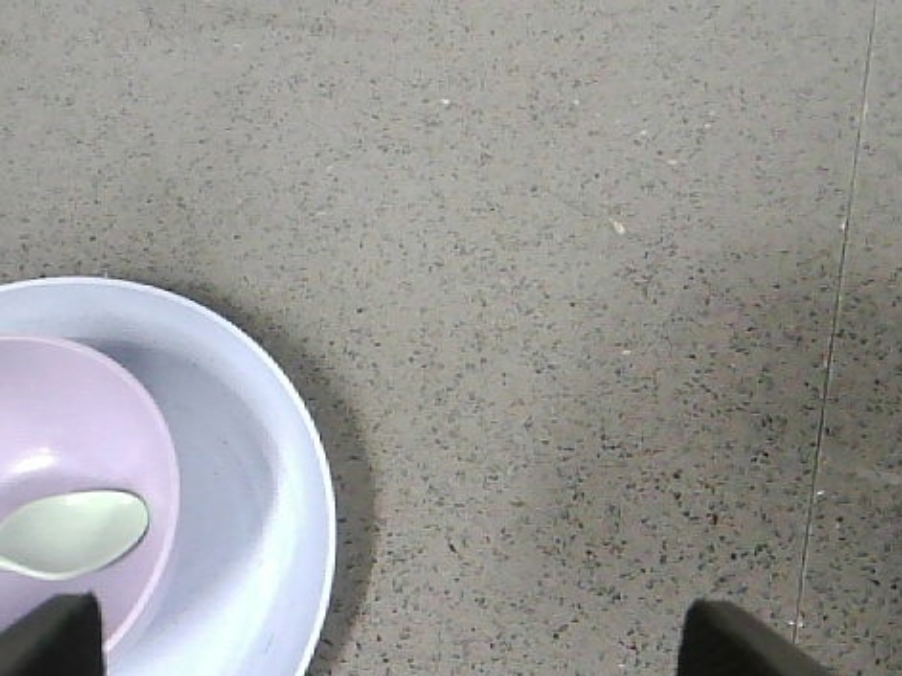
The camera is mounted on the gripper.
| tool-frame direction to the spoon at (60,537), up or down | down |
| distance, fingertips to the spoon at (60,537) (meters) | 0.251 |
